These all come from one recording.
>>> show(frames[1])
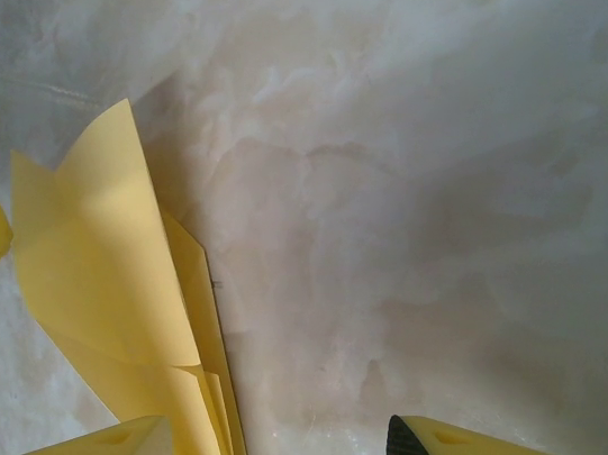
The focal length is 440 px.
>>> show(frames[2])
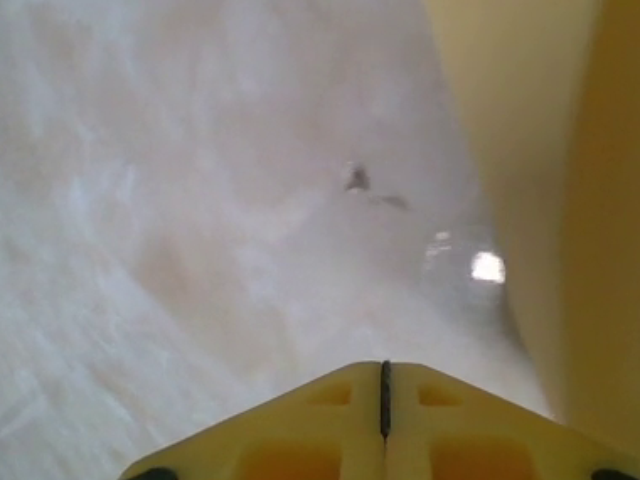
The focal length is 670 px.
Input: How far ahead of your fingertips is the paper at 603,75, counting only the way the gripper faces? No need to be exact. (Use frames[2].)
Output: Roughly 8 mm.
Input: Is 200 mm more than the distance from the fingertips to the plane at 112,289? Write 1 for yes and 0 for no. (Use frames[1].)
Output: 1
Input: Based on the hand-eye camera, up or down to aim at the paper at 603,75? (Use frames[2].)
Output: It has to go up to point at the paper at 603,75.
